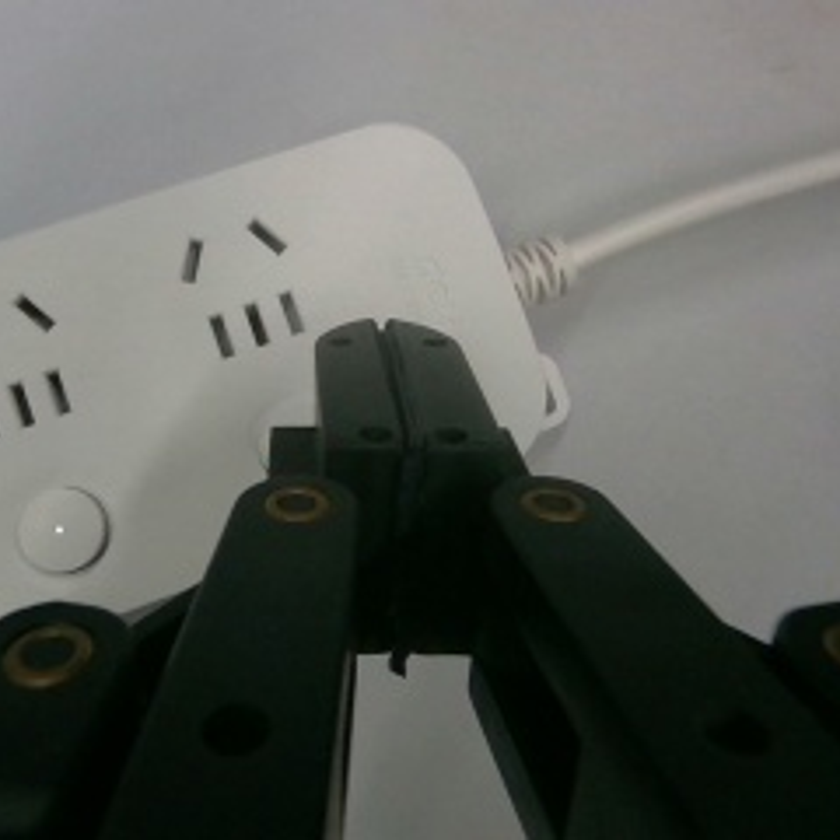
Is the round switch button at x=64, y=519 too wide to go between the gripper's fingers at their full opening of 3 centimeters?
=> no
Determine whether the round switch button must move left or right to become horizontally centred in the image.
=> right
